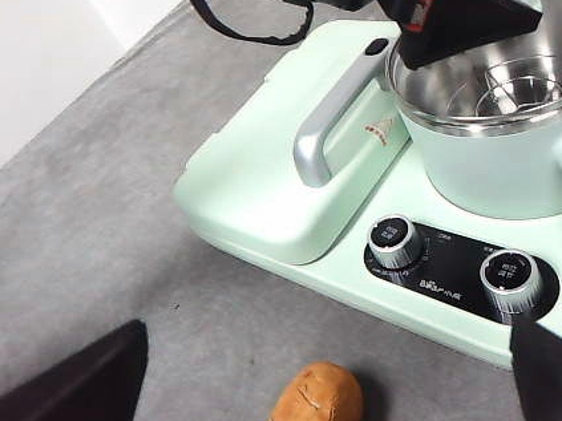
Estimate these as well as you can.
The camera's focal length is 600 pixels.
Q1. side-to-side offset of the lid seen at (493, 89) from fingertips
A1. 11.7 centimeters right to line up with the lid seen at (493, 89).

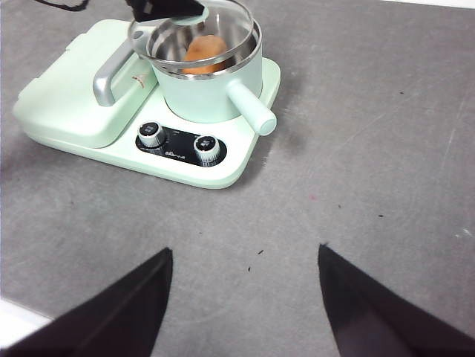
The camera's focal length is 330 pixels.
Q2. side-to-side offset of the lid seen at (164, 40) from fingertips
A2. 11.3 centimeters left to line up with the lid seen at (164, 40).

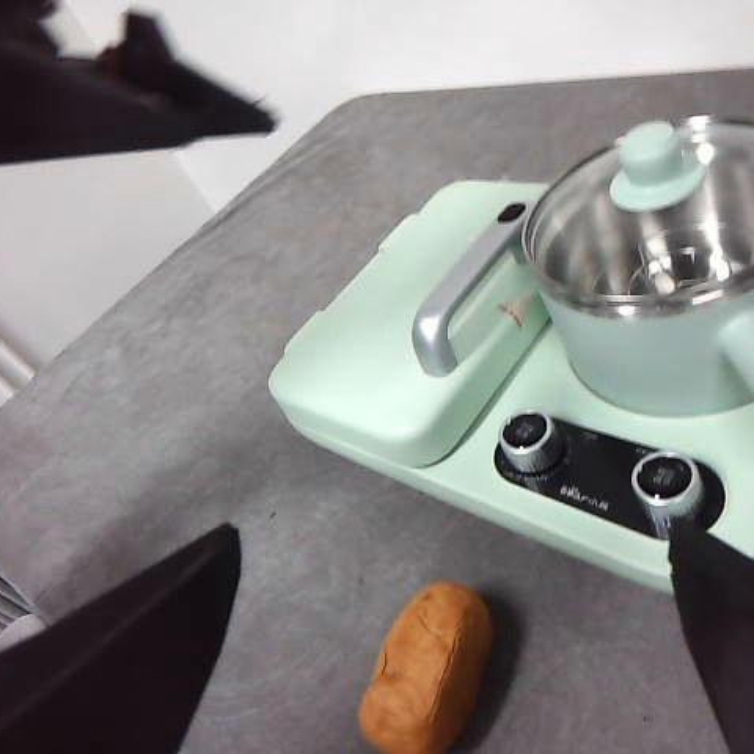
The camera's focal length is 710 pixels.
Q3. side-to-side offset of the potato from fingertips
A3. 1.8 centimeters left to line up with the potato.

